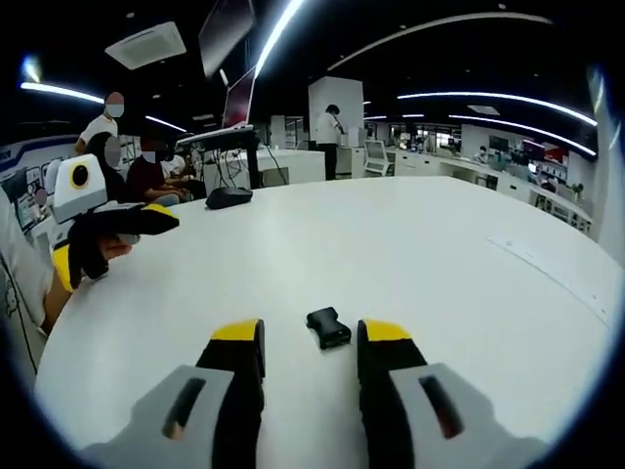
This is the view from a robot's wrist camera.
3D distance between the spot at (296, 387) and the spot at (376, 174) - 130.4 inches.
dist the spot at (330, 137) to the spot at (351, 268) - 188.1 inches.
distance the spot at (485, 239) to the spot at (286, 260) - 11.9 inches.
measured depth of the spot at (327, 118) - 166.4 inches.
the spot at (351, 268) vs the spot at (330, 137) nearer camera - The spot at (351, 268).
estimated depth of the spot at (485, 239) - 9.4 inches.
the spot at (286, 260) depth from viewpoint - 8.6 inches.
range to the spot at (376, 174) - 120.8 inches.
